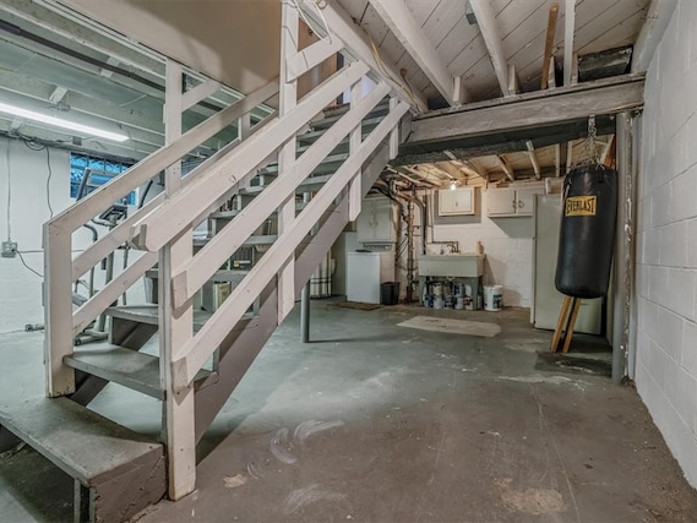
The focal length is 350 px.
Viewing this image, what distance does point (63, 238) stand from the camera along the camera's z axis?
1805mm

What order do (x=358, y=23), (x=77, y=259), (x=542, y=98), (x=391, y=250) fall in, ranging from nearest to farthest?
1. (x=77, y=259)
2. (x=358, y=23)
3. (x=542, y=98)
4. (x=391, y=250)

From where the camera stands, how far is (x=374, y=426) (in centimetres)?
201

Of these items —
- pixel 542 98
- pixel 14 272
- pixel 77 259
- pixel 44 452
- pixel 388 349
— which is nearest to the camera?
pixel 44 452

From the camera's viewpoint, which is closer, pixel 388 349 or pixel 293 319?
pixel 388 349

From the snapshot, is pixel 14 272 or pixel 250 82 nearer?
pixel 250 82

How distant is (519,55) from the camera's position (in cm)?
278

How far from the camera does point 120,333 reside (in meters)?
2.05

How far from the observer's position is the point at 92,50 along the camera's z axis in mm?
2789

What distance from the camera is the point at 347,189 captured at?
234 centimetres

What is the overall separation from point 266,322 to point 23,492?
116 cm

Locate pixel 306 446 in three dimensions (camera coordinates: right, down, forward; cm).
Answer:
(-21, 96, 180)

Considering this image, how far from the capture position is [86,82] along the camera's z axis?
3.19m

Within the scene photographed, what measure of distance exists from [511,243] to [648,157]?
4.72m

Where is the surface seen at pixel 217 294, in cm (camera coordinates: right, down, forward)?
(-126, 32, 335)

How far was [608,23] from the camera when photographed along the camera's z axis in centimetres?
240

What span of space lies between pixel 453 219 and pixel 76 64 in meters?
6.44

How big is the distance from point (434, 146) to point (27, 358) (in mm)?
4543

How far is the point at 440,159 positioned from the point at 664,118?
95.2 inches

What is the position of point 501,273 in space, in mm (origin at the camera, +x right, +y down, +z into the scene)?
(3059, 242, 6904)

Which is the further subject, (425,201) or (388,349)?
(425,201)

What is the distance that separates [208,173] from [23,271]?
511 centimetres

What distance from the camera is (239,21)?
2.87 meters
